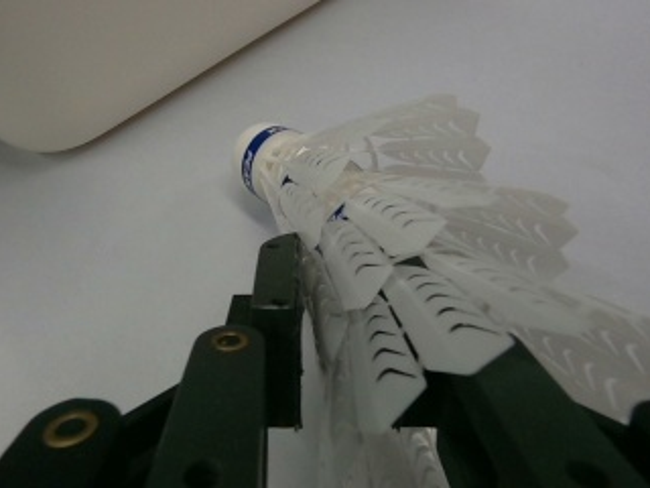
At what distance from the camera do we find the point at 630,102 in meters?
0.18

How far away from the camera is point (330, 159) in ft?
0.39

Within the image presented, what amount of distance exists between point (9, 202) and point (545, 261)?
19.6 centimetres

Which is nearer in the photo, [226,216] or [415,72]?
[226,216]

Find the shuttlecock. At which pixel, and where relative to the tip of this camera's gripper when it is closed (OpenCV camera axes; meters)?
[395, 234], offset (0.013, -0.008, -0.020)

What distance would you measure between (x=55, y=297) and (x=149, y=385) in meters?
0.05

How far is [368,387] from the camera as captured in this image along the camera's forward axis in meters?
0.07

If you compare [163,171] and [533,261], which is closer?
[533,261]

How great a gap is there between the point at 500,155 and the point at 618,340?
0.276 ft

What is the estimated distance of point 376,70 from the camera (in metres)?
0.21

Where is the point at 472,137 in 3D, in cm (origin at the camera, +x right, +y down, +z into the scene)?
(5.5, -4.0, 16.9)

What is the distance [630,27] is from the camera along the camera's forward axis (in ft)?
0.69

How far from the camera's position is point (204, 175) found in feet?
0.56

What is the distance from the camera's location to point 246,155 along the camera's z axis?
0.491ft

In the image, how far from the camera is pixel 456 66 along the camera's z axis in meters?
0.20

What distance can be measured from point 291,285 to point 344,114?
0.12 meters

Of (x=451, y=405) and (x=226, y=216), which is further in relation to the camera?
(x=226, y=216)

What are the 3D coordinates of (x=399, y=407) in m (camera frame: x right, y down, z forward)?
(0.010, 0.023, 0.063)
